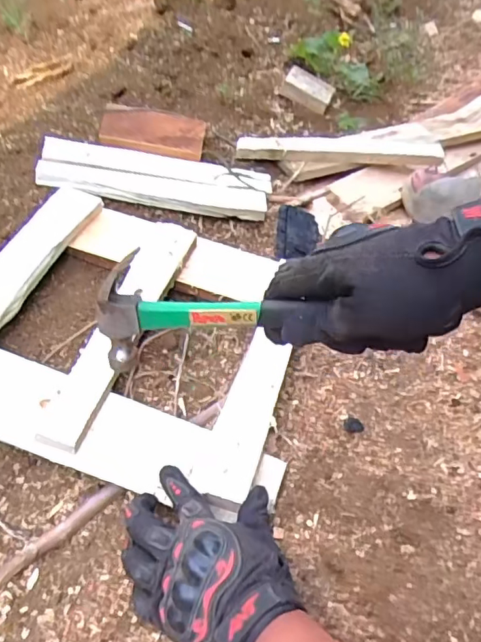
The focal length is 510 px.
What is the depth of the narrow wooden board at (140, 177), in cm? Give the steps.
Edge pixels: (37, 161), (266, 201)
Physical size ≈ 35.9 cm
Apparent size = √((266 − 37)² + (201 − 161)²) = 232 px
Distance from the camera = focal length × physical size ÷ apparent size = 510 × 35.9 ÷ 232 = 78.9 cm
